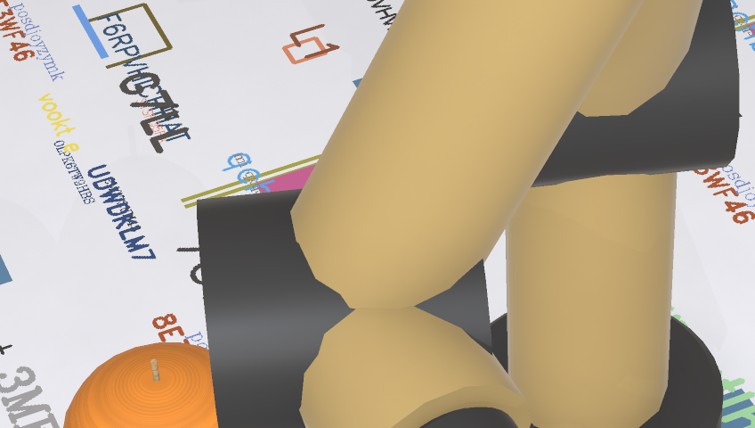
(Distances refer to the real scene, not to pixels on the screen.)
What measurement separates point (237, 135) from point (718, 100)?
0.370m

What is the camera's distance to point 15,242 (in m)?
1.137

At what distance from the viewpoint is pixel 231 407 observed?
0.802 m

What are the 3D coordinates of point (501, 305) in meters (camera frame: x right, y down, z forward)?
(0.054, 0.040, 1.093)

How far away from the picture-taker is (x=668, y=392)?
3.290 feet

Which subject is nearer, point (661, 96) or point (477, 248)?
point (477, 248)

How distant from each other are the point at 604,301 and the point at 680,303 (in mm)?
162

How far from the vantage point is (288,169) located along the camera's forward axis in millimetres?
1164

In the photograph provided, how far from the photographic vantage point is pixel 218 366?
794mm

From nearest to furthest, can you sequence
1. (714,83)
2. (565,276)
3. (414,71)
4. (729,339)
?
(414,71), (714,83), (565,276), (729,339)

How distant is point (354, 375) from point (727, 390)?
309mm

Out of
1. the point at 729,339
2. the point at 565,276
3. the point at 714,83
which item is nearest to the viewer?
the point at 714,83

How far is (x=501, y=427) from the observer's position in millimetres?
775

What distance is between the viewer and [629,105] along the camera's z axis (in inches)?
33.66

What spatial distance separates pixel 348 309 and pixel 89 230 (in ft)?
1.203

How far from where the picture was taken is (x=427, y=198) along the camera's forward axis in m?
0.768

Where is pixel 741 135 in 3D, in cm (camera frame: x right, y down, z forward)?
(16.9, -3.7, 116.7)

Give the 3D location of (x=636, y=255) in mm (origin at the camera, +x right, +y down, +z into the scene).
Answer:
(95, 15, 923)

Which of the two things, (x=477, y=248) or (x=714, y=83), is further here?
(x=714, y=83)

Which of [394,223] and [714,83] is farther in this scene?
[714,83]

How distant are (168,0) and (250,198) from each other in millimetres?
451

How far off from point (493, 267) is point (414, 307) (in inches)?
12.48

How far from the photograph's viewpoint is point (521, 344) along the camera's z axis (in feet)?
3.190
